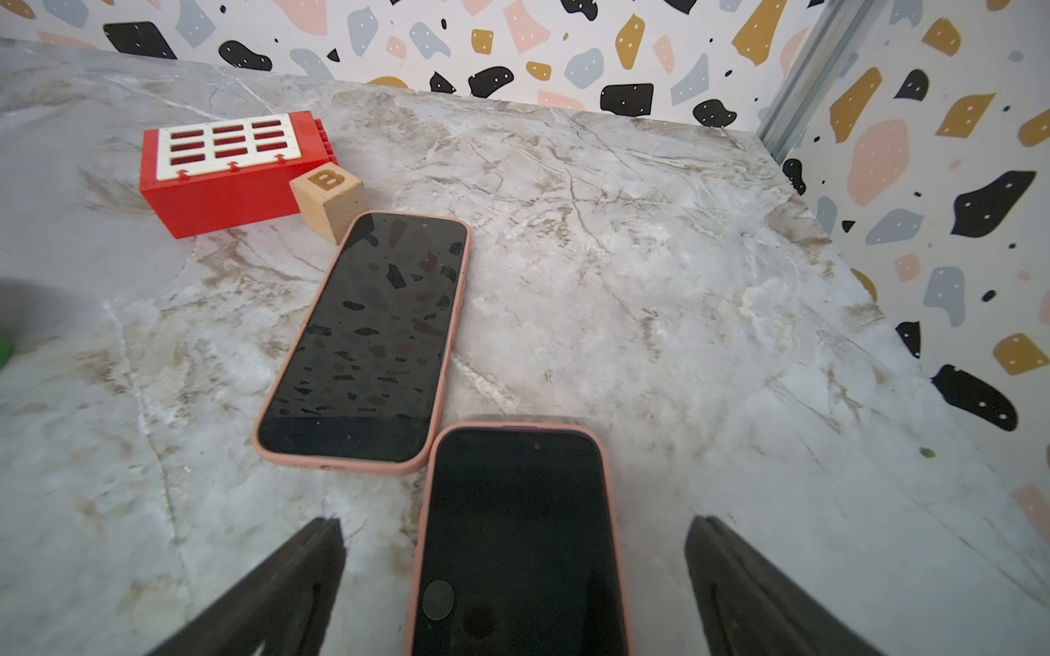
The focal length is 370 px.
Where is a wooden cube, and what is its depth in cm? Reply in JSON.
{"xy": [326, 189], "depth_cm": 21.3}
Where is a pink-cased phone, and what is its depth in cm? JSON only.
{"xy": [282, 458], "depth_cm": 14.6}
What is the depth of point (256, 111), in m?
0.314
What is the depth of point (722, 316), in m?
0.227
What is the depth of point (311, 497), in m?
0.147
